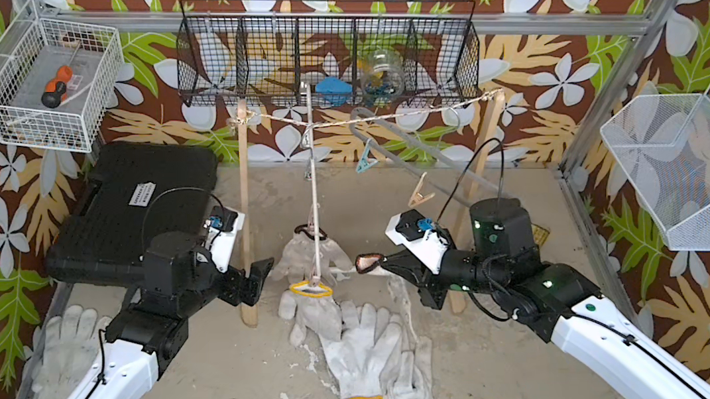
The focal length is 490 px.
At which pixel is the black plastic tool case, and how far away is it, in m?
(117, 223), 1.034 m
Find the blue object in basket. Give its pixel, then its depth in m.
(331, 89), 0.959 m
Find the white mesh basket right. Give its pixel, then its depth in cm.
(709, 174), 82.7 cm
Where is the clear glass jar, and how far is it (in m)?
(384, 81), 0.995 m
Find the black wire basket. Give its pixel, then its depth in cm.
(278, 51), 100.7 cm
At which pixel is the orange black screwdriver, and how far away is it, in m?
(56, 90), 0.811 m
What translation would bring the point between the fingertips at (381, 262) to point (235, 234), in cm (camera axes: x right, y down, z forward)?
-21.9, -4.6, -4.0
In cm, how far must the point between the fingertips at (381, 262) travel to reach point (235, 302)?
23.0
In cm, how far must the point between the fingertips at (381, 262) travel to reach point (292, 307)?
23.5
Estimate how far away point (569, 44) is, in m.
1.012
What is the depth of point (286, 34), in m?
0.951
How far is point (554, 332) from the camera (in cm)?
53.8
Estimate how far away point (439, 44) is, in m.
0.986
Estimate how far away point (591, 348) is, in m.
0.506
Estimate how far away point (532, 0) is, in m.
0.934
